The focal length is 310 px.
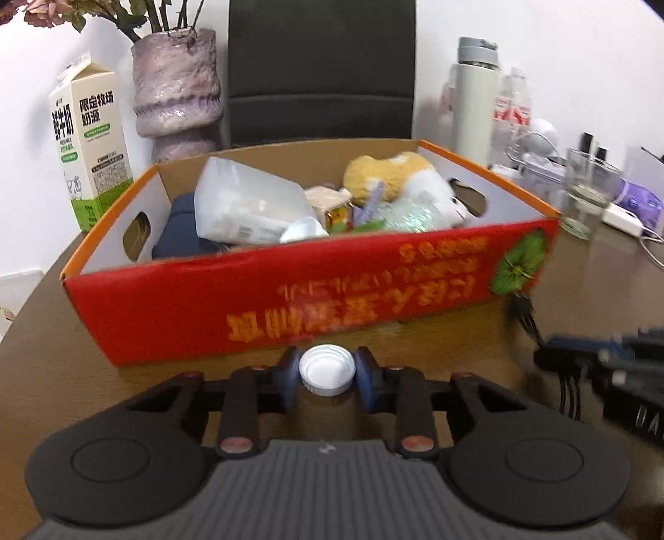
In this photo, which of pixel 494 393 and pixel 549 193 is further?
pixel 549 193

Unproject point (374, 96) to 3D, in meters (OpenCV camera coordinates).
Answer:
(0.062, -0.245, 0.365)

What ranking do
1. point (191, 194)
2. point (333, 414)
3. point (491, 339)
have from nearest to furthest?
point (333, 414) → point (491, 339) → point (191, 194)

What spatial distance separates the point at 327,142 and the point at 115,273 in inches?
10.76

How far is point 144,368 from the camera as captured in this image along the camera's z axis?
0.159 metres

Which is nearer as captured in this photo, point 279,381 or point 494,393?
point 494,393

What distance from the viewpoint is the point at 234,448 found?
58 mm

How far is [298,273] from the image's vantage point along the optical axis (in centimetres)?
14.4

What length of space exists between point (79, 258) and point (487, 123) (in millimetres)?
489

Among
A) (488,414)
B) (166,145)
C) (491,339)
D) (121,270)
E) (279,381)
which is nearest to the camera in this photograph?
(488,414)

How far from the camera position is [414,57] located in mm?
329

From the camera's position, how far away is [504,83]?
0.445 m

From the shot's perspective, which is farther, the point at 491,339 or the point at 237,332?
the point at 491,339

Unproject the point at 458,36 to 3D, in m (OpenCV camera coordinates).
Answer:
(0.236, -0.441, 0.399)

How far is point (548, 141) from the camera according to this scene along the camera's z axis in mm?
455

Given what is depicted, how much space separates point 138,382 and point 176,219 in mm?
146

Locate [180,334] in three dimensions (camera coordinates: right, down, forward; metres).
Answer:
(-0.079, 0.030, 0.151)

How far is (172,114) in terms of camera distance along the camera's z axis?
0.322 m

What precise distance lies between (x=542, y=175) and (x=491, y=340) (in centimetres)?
33.2

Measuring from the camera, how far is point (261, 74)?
1.080 feet

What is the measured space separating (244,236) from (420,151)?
0.851 feet

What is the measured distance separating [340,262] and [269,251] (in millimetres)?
34

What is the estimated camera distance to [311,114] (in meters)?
0.372
